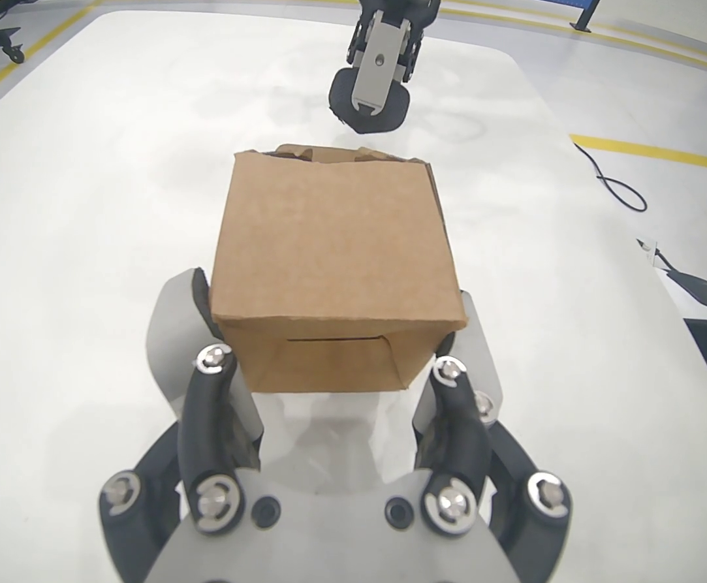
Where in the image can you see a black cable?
[617,184]

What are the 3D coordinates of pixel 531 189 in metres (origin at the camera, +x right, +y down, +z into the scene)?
(0.156, -0.090, 0.278)

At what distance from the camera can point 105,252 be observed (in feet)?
0.615

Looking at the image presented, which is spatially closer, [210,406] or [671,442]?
[210,406]

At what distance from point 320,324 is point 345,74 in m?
0.200

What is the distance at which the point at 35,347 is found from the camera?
15.1 centimetres

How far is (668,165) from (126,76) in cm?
210.7

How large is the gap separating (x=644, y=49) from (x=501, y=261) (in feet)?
11.783

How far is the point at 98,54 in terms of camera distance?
12.72 inches

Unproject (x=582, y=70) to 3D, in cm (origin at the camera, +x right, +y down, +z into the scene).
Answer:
(145.2, -139.4, 192.0)

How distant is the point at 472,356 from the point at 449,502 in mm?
47

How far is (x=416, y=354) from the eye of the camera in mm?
117

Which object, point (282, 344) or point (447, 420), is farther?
point (282, 344)

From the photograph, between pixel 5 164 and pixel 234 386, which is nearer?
pixel 234 386

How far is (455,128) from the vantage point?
1.037 feet

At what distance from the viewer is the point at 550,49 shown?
205.9 cm

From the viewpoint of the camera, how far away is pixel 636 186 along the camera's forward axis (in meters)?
1.320

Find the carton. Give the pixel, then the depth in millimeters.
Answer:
[330, 251], 104 millimeters

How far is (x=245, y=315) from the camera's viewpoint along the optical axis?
89mm
